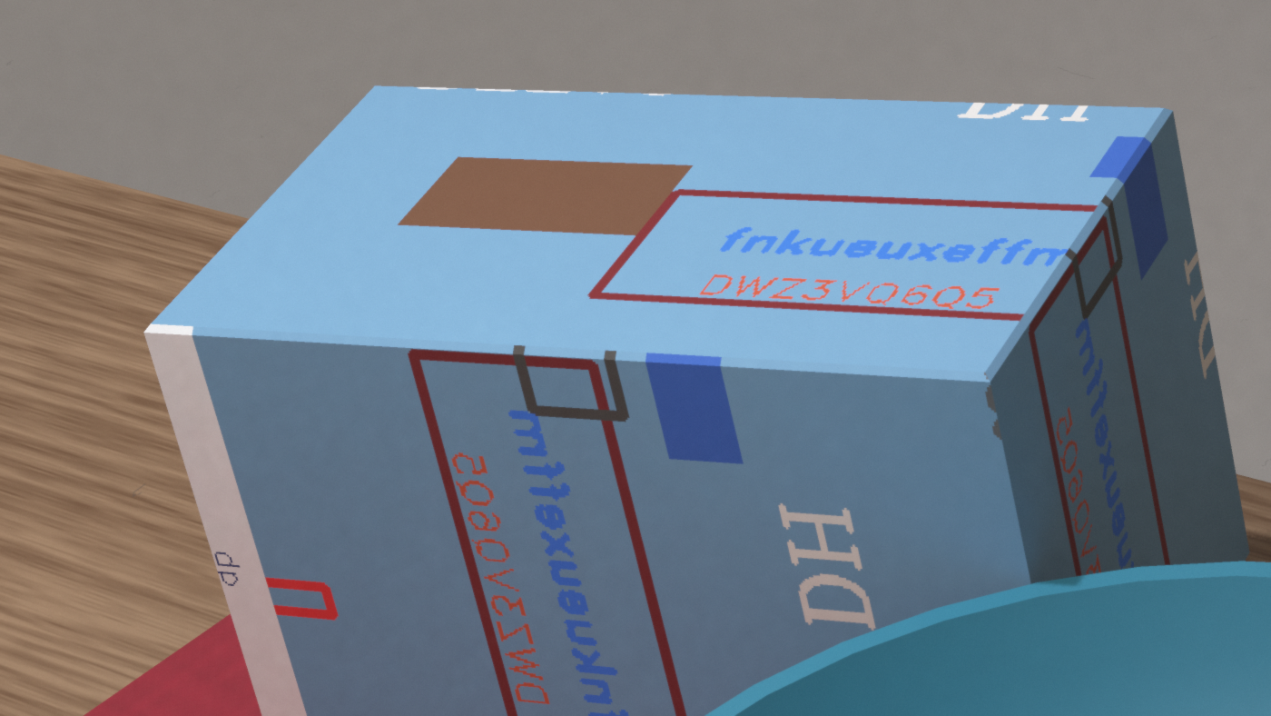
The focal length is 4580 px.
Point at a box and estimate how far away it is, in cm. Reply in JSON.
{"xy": [684, 389], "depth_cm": 54.9}
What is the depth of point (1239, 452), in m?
2.21
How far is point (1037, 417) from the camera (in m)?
0.54
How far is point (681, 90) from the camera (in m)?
2.67
